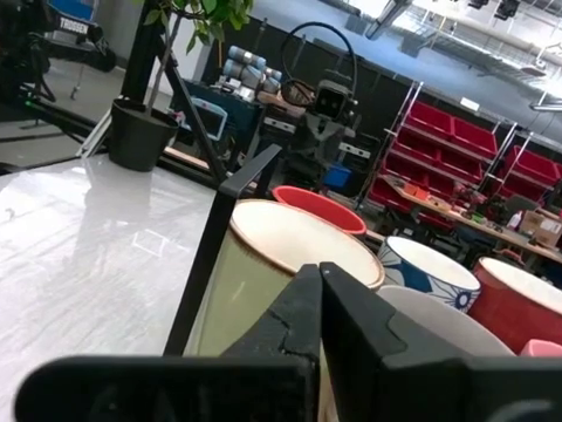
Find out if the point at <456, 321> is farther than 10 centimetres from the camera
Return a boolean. true
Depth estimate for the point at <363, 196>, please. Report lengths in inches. About 180.6 inches.
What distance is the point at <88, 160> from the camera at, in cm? Its depth is about 64.4 centimetres.
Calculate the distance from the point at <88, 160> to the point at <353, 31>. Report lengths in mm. Around 4697 millimetres.
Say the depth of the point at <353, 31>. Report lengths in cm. Maybe 465.4 centimetres.
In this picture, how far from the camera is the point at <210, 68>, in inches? Approximately 135.7 inches.
